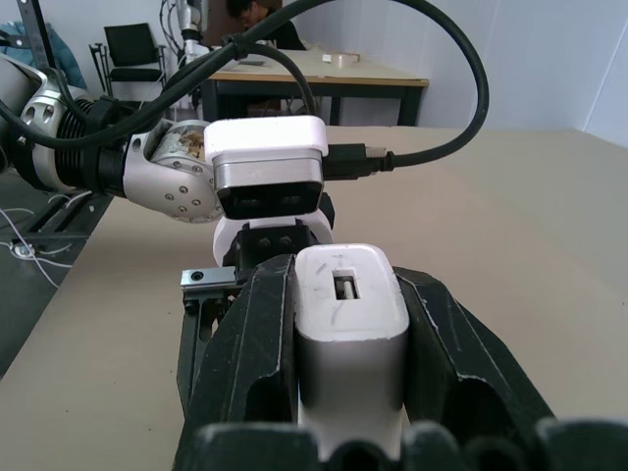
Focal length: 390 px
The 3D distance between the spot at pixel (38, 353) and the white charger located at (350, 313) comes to 9.1 inches.
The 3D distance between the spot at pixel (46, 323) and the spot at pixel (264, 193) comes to 7.4 inches.
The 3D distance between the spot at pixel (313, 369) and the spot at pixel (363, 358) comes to 0.4 inches.
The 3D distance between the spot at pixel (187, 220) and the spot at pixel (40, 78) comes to 5.0 inches.
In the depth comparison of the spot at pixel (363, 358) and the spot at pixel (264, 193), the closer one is the spot at pixel (363, 358).
